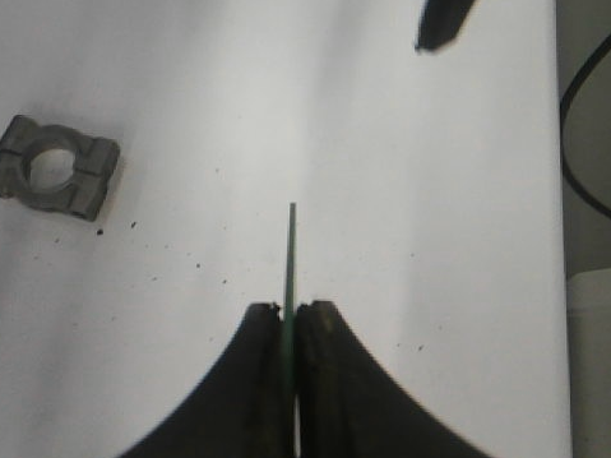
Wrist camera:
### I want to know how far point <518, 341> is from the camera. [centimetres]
27.8 centimetres

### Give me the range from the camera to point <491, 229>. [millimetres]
297 millimetres

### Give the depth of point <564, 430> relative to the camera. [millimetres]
266 millimetres

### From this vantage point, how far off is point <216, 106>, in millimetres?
313 millimetres

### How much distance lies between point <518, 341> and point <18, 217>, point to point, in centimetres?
23.1 centimetres

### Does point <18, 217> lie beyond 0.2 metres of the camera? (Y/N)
Y

